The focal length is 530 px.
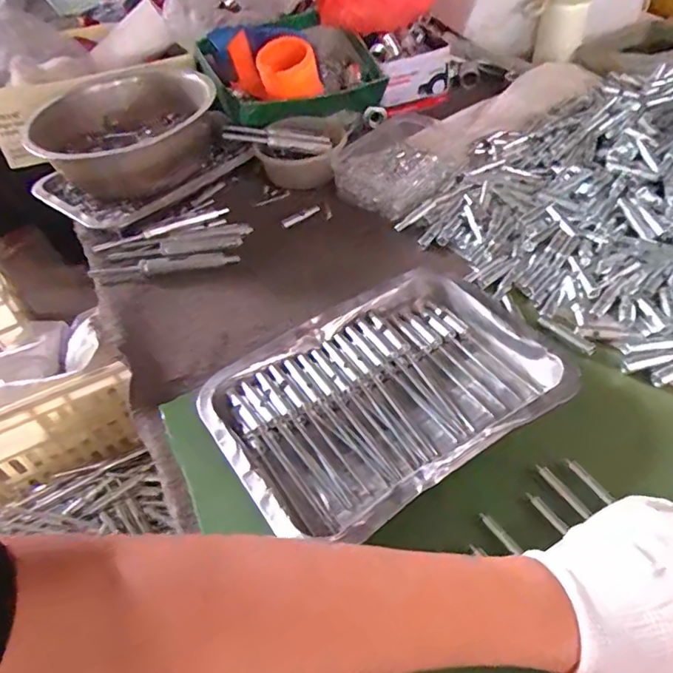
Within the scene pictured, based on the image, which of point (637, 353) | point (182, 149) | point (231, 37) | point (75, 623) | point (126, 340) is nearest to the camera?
point (75, 623)

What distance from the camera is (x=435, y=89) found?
786mm

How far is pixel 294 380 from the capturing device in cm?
42.7

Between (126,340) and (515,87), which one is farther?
(515,87)

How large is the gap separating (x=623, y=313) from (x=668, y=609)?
271mm

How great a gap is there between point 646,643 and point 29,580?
283mm

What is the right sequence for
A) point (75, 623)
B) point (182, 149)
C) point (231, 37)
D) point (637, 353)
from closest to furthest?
point (75, 623) → point (637, 353) → point (182, 149) → point (231, 37)

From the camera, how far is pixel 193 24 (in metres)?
0.722

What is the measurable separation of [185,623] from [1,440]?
28.54 inches

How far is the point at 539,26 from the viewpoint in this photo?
78.7cm

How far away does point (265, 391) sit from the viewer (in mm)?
420

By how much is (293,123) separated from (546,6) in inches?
16.23

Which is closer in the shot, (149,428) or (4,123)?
(149,428)

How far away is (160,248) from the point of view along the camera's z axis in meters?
0.588

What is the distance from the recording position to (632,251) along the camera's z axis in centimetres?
51.0

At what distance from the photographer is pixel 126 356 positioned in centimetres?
47.5

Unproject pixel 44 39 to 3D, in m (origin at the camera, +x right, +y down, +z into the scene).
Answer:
(-0.385, -0.391, 0.699)

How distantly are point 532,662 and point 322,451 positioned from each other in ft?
0.635

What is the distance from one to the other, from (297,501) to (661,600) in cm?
21.1

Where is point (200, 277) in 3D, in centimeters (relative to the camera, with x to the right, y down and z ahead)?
(-14.6, -6.3, 56.7)

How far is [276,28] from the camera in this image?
731 millimetres

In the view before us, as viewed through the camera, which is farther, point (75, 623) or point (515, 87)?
point (515, 87)

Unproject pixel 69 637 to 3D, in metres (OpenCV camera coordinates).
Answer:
(-0.122, 0.138, 0.243)
